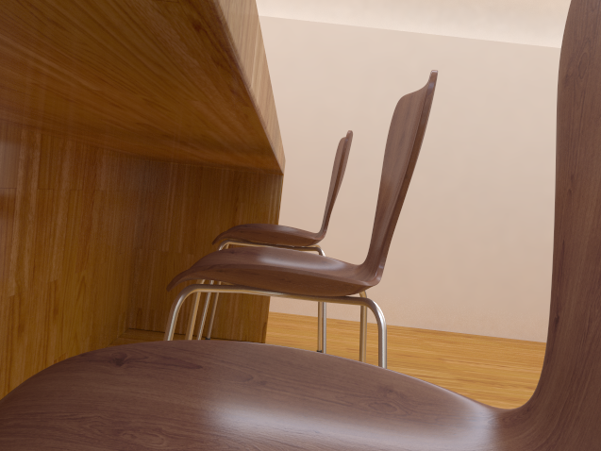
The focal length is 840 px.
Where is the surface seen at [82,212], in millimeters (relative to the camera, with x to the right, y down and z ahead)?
(-512, -30, 1954)

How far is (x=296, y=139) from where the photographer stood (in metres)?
3.47

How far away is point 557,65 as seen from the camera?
11.4ft

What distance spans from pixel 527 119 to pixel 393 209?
2.46 metres

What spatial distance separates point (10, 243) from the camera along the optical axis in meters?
1.46

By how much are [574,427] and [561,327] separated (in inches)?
2.3

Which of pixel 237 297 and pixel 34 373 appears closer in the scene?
pixel 34 373

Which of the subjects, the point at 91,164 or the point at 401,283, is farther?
the point at 401,283

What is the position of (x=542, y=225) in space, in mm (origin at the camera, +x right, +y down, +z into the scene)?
(1002, -1, 3496)

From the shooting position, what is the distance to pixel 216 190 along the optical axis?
2713 mm

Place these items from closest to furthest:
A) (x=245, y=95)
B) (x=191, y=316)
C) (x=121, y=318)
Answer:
1. (x=245, y=95)
2. (x=191, y=316)
3. (x=121, y=318)

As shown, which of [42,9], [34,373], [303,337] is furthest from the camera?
[303,337]

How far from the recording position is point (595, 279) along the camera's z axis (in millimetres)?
394

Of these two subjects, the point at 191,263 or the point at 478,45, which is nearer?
the point at 191,263

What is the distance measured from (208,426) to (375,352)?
240 centimetres

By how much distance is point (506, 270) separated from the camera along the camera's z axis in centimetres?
350

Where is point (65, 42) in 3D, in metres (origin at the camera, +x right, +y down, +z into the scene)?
(-0.12, -0.09, 0.42)

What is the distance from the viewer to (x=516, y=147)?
3482mm

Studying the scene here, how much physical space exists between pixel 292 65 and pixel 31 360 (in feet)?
6.85

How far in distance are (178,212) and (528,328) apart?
1.64m

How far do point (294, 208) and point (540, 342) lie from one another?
1158 millimetres

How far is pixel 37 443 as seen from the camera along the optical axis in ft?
1.30

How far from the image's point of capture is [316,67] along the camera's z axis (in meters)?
3.46
